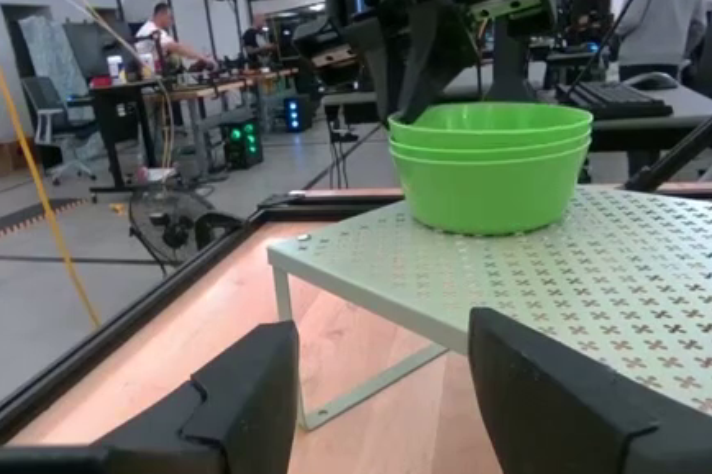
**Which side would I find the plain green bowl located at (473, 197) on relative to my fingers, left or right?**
Right

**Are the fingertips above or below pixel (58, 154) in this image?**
Below

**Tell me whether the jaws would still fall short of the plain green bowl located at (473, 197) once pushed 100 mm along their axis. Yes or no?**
Yes

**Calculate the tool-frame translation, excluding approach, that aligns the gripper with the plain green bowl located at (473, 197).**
67 mm right and 23 mm down

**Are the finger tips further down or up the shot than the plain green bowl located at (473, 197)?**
Down

